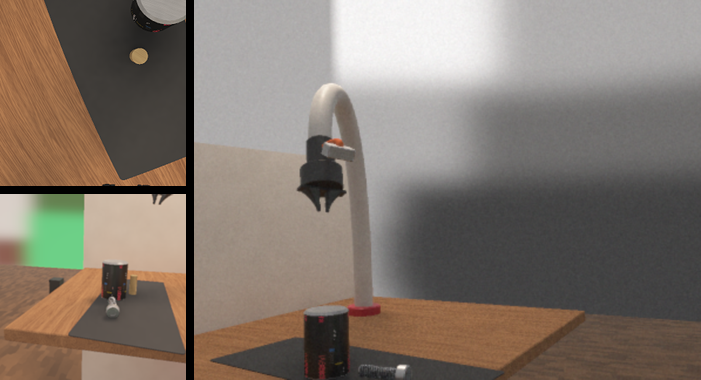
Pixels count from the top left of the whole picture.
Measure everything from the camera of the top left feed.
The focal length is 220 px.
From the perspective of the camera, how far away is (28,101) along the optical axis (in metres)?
0.397

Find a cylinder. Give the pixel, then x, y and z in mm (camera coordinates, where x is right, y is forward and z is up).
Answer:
(139, 56), at (62, 303, 51)

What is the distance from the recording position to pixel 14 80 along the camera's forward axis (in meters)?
0.393

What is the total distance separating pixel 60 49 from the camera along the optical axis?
0.375 meters

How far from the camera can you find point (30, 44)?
0.379m

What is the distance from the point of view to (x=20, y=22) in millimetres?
374

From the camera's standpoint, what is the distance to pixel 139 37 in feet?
1.167

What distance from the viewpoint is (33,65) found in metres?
0.385
